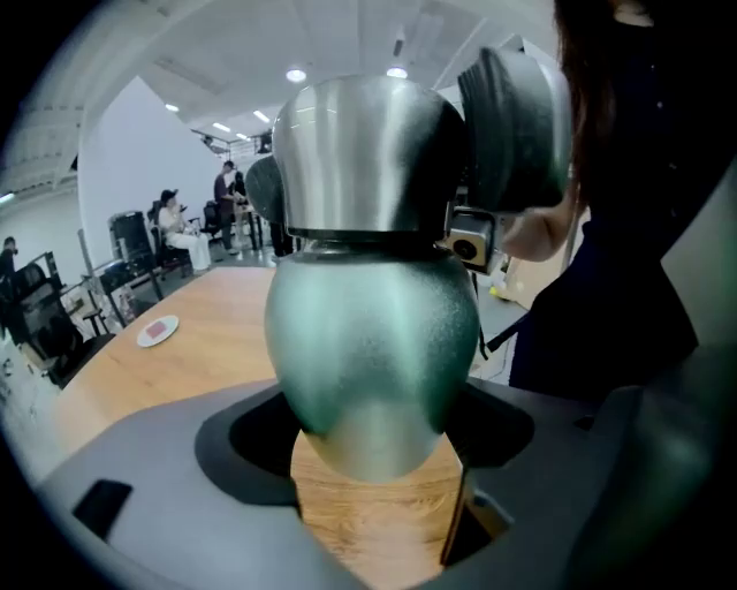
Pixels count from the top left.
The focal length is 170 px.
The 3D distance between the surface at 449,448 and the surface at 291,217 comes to 0.229 metres.
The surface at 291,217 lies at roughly 0.050 metres from the camera.
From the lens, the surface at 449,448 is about 0.134 metres away.
